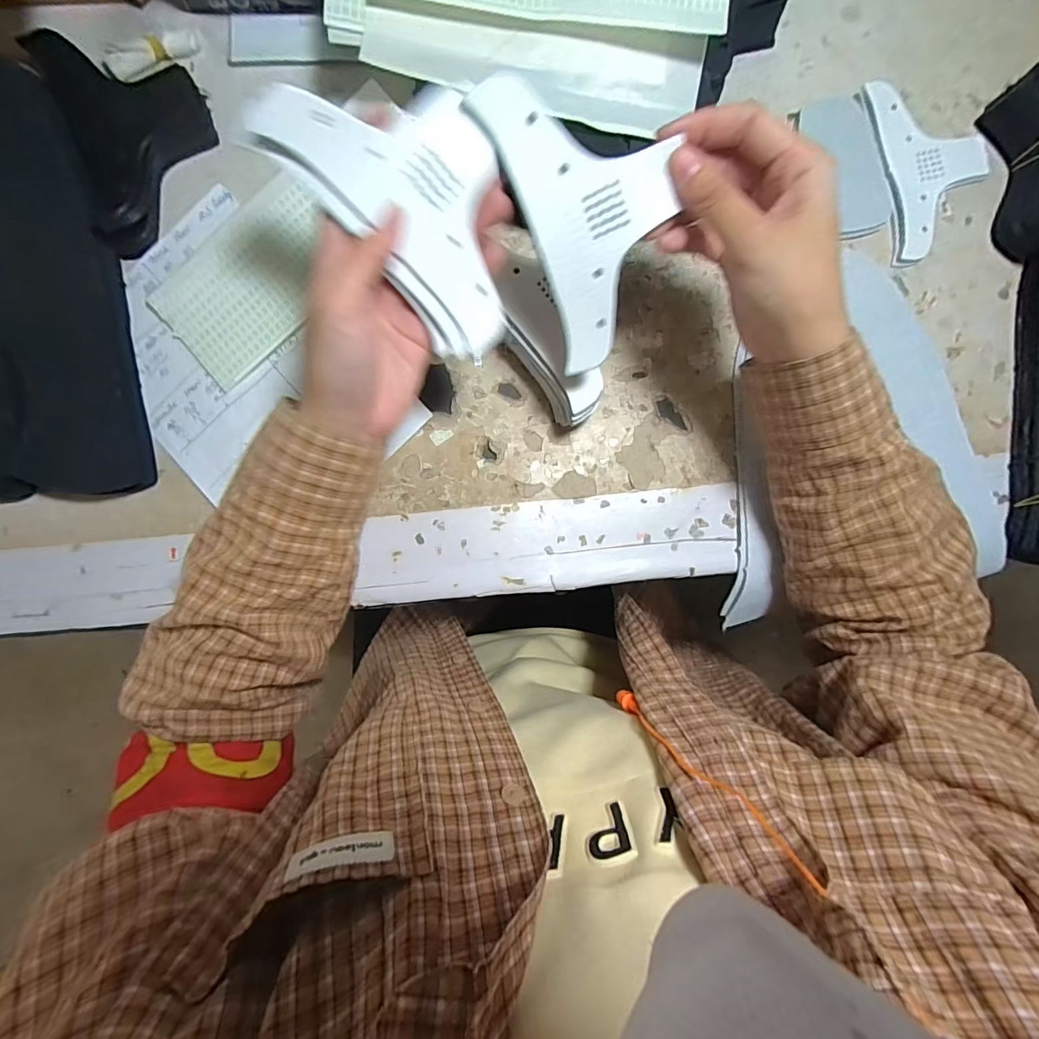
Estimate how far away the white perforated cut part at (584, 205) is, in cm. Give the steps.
Endpoints: (491, 75), (601, 364)
Physical size: about 15.3 cm
Size in pixels = sqrt((601 - 491)^2 + (364 - 75)^2) = 309 px
Focal length: about 490 px
Distance = focal length * physical size / size in pixels = 490 * 15.3 / 309 = 24.3 cm
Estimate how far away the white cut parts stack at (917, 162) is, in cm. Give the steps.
Endpoints: (879, 81), (915, 264)
Physical size: about 13.3 cm
Size in pixels = sqrt((915 - 879)^2 + (264 - 81)^2) = 187 px
Distance = focal length * physical size / size in pixels = 490 * 13.3 / 187 = 34.9 cm
